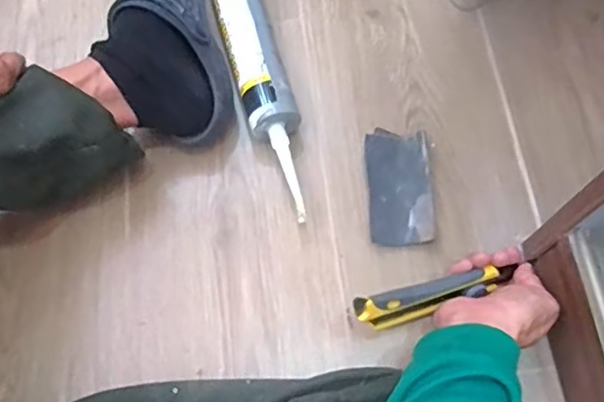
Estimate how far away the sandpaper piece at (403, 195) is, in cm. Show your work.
Opposite edges: (394, 133), (403, 247)
True size across the line of sight ≈ 11.5 cm
Size in pixels = sqrt((403 - 394)^2 + (247 - 133)^2) = 114 px
Focal length ≈ 620 px
Distance = focal length * true size / size in pixels = 620 * 11.5 / 114 = 62.5 cm
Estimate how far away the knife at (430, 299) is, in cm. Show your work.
Opposite edges: (355, 317), (512, 278)
True size across the line of sight ≈ 13.5 cm
Size in pixels = sqrt((512 - 355)^2 + (317 - 278)^2) = 162 px
Distance = focal length * true size / size in pixels = 620 * 13.5 / 162 = 51.7 cm
